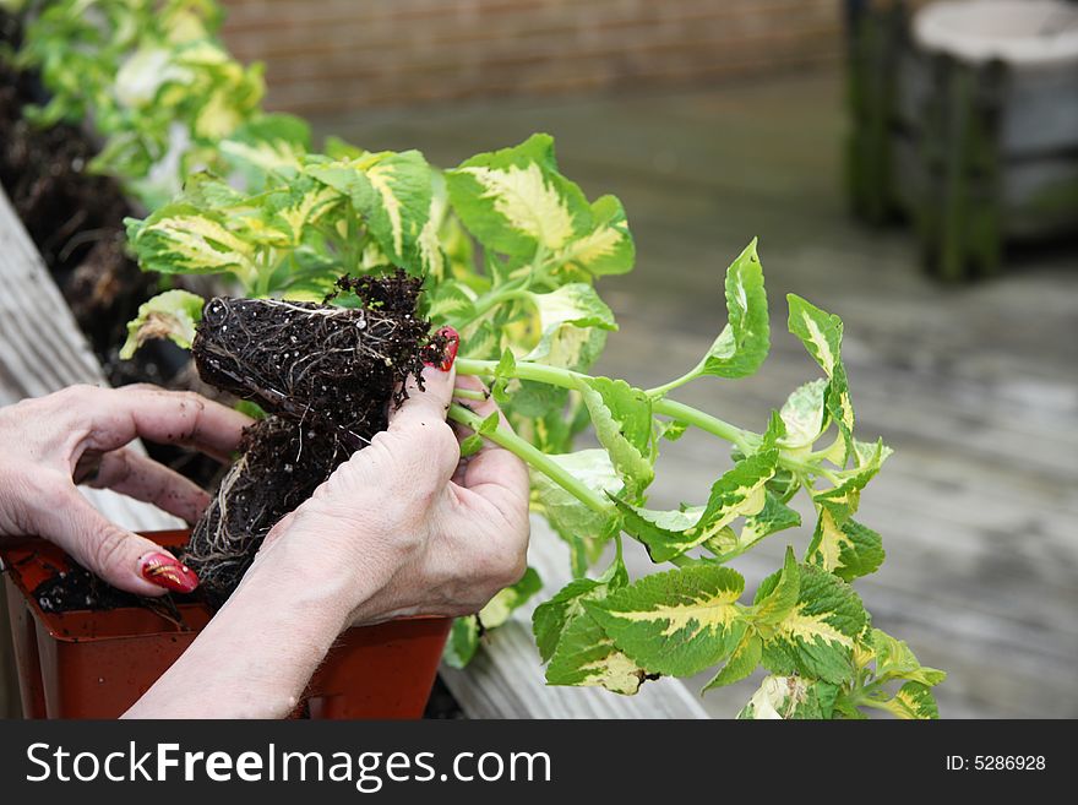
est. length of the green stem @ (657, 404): 4.4 in.
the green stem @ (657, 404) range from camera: 24.7 in.
